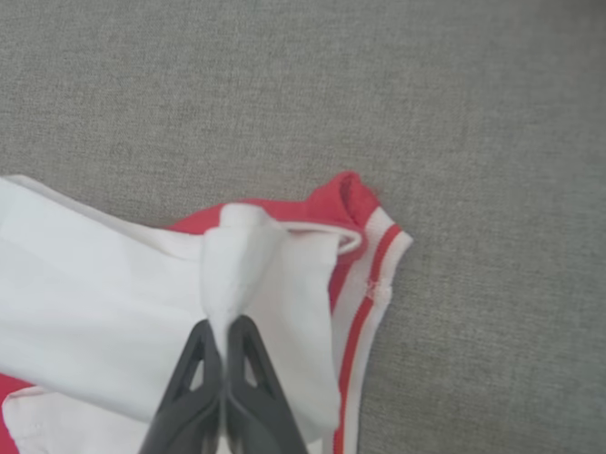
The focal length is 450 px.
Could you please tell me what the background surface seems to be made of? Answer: Woven grey fabric
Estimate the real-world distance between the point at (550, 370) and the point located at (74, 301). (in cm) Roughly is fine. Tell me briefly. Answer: About 14 cm apart.
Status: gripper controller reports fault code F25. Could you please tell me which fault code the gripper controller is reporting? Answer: The gripper controller is reporting fault code F25.
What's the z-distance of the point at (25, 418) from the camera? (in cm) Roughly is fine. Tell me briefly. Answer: It's roughly 15 cm from the lens.
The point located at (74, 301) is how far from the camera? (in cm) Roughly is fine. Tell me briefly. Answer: 11 cm or so.
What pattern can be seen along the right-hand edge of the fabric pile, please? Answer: Red and white stripes
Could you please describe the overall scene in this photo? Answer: A dark gripper at the bottom of the view is pinching a piece of white fabric and lifting it into a fold. Beneath and beside it is more red and white fabric, all resting on a plain grey, cloth-like surface.
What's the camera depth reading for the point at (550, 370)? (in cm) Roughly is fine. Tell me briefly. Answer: Roughly 14 cm from the viewpoint.
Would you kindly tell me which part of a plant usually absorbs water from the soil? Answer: The roots
